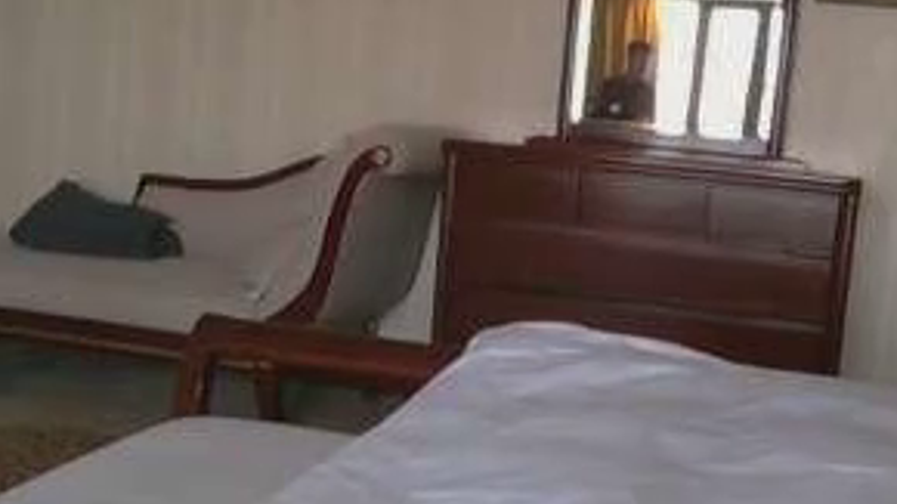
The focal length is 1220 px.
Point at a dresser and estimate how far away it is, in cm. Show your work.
Location: (700, 252)
Opposite edges: (439, 236), (849, 269)
Size in pixels = sqrt((849 - 439)**2 + (269 - 236)**2) = 411 px
Actual size ~ 110.9 cm
Distance = focal length * actual size / size in pixels = 1220 * 110.9 / 411 = 329.2 cm
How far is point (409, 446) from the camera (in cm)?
124.4
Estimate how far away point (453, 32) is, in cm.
375.8
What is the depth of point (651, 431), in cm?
132.2
